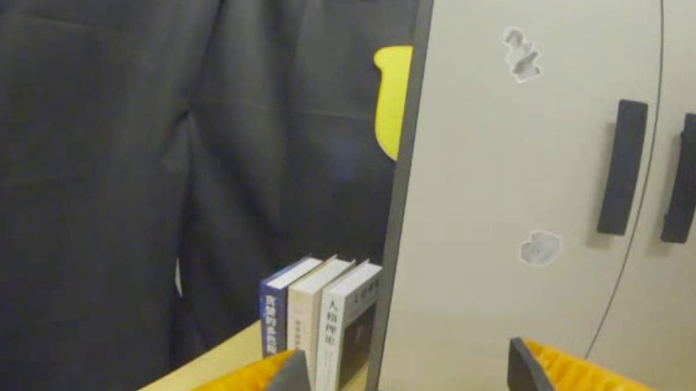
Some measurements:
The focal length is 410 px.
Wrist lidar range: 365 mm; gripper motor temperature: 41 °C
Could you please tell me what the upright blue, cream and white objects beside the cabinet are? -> They are books standing upright.
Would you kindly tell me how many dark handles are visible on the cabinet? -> There are two dark handles visible on the cabinet.
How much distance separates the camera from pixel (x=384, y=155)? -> 92.2 centimetres
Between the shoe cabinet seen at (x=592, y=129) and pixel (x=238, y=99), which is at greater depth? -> pixel (x=238, y=99)
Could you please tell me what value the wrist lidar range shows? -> The wrist lidar range shows 365 mm.
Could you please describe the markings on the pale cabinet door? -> The door has two irregular greyish patches with whitish outlines.
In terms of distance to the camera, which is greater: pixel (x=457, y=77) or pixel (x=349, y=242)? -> pixel (x=349, y=242)
